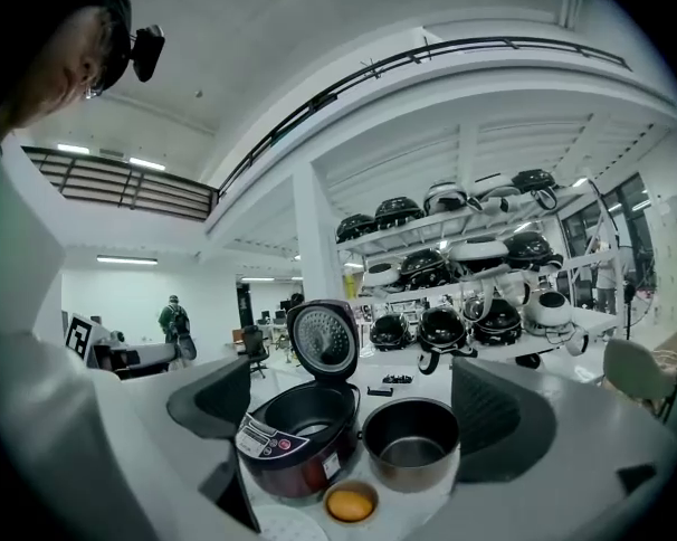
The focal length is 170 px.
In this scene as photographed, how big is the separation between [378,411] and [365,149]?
5.639 ft

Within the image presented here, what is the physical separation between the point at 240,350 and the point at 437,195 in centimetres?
465.2

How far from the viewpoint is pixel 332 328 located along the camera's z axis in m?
0.518

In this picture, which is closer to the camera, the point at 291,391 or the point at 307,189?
the point at 291,391

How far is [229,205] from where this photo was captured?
212.5cm

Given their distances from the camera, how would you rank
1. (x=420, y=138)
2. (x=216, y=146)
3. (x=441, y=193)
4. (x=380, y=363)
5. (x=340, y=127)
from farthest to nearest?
1. (x=216, y=146)
2. (x=420, y=138)
3. (x=340, y=127)
4. (x=380, y=363)
5. (x=441, y=193)

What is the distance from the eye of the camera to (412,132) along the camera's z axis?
3.653 ft

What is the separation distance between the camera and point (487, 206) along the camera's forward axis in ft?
2.352

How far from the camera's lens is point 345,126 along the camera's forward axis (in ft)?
3.871

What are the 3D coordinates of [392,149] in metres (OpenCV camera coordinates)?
(0.575, -1.330, 1.585)

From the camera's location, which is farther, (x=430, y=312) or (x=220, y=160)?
(x=220, y=160)

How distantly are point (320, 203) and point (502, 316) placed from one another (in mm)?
1522

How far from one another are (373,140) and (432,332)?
1533mm

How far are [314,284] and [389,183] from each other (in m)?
1.902

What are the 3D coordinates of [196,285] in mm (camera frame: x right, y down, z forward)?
(-3402, 317, 3373)

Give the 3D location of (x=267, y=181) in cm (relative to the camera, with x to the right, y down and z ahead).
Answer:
(-78.1, -98.0, 168.7)

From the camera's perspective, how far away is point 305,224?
4.316 feet

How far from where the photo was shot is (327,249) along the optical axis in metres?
1.287

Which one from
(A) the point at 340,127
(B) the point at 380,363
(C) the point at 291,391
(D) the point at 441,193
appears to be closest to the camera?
(C) the point at 291,391

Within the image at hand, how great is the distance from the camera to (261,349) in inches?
146.34

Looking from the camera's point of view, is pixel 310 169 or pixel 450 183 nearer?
pixel 450 183

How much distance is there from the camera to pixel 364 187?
2267mm

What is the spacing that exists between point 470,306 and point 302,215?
4.486ft
